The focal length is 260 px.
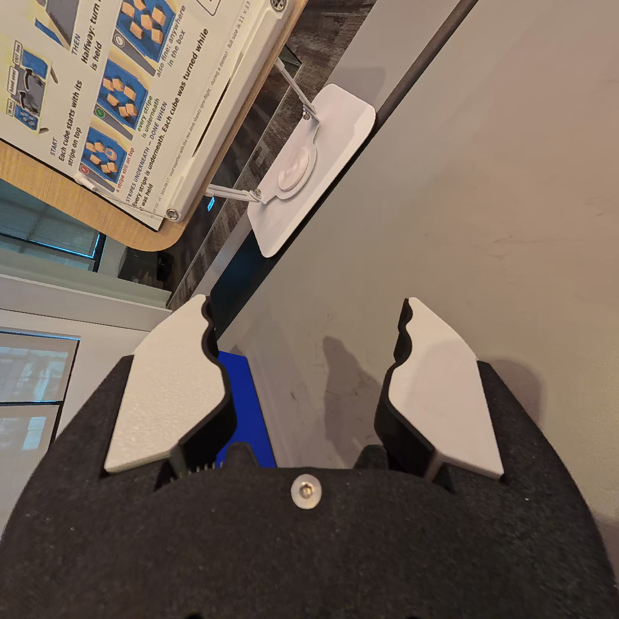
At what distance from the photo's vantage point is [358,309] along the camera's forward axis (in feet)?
0.804

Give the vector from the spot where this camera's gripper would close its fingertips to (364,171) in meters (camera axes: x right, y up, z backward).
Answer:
(0.060, 0.142, -0.137)

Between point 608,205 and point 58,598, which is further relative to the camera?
point 608,205

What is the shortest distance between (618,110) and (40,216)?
5.231 m

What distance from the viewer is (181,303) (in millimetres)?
2987

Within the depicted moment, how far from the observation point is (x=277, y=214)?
387 mm

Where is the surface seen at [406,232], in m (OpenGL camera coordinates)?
(0.085, 0.067, -0.228)

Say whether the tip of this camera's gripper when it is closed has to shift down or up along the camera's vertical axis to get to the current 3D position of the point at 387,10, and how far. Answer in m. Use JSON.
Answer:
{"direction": "up", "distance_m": 0.357}

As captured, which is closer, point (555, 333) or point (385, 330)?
point (555, 333)

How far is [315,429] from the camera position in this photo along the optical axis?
24.9 cm

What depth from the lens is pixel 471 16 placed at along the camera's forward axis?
0.230 metres

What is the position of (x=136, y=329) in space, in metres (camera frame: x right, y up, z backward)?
(-2.098, -0.237, -3.150)

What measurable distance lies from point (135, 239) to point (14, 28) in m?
0.168

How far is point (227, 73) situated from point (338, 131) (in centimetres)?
15.5

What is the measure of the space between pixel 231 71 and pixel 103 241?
15.797 feet

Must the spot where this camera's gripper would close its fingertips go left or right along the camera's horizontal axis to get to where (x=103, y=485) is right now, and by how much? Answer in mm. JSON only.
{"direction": "left", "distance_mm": 41}

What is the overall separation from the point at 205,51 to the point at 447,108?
207 millimetres

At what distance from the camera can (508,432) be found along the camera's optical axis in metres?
0.065

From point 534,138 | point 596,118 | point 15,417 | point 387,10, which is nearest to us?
point 596,118

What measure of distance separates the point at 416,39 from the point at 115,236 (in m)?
0.388

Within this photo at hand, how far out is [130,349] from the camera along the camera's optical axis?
294.3 centimetres

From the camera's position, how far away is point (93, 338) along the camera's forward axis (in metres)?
2.777

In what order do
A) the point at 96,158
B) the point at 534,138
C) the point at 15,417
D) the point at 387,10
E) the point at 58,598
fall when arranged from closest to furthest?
the point at 58,598, the point at 534,138, the point at 96,158, the point at 387,10, the point at 15,417

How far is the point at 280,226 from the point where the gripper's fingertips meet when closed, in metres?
0.255

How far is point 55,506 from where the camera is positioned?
5.0 cm

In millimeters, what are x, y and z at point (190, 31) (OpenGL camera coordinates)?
(-92, 214, -200)
